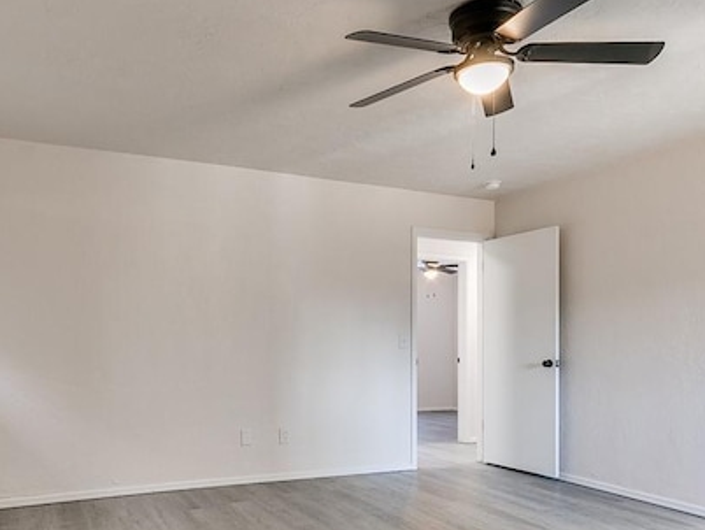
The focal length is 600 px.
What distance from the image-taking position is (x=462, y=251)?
7.20 metres

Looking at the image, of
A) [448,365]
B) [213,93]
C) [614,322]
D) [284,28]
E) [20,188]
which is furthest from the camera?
[448,365]

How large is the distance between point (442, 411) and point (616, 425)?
5.61m

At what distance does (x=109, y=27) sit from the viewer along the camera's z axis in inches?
102

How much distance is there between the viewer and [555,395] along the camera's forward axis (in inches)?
198

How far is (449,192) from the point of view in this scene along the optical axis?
567 cm

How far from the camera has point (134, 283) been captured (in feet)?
14.0

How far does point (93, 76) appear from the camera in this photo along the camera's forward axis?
10.0ft

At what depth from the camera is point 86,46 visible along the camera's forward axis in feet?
9.03

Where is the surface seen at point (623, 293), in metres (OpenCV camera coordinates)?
(2.01, 0.24, 4.70)

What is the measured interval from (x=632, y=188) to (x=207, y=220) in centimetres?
319

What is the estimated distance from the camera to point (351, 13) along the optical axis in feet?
8.45

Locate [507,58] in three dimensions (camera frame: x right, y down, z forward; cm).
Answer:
(61, -81, 255)

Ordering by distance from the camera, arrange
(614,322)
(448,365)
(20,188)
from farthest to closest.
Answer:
(448,365), (614,322), (20,188)

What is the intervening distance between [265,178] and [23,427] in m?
2.62

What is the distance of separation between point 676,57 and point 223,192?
303cm

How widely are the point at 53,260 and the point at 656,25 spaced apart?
3.72 metres

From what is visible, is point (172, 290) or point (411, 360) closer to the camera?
point (172, 290)

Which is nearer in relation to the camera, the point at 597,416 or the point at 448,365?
the point at 597,416

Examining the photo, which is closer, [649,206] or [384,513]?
[384,513]

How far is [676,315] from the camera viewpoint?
4337mm

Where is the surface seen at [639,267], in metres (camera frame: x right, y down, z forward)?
(2.07, 0.04, 4.62)

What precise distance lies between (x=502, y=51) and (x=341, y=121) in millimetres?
1420
